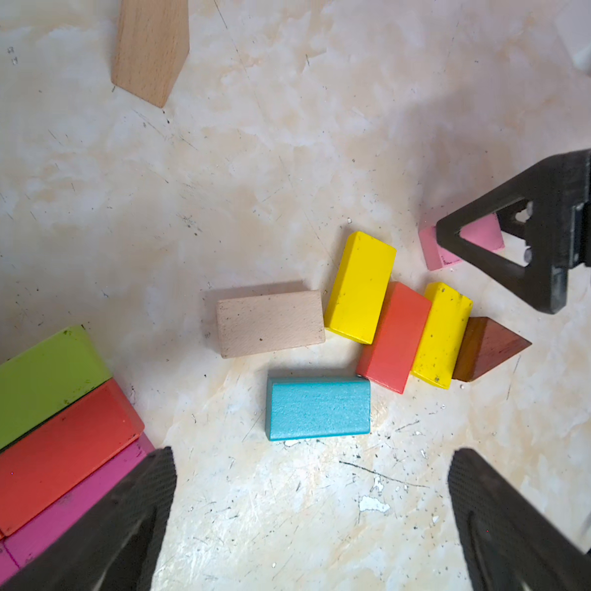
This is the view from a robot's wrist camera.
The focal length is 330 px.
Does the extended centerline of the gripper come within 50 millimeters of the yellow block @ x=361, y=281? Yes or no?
Yes
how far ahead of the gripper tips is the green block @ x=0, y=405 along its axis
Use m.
0.043 meters
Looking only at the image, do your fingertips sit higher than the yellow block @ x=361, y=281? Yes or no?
No
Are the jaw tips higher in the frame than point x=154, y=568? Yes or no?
Yes
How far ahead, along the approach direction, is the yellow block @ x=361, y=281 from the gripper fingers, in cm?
11.9 centimeters
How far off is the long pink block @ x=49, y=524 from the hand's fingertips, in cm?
13.1 centimeters
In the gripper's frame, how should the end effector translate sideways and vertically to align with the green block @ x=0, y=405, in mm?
133 millimeters to the left and 20 millimeters down
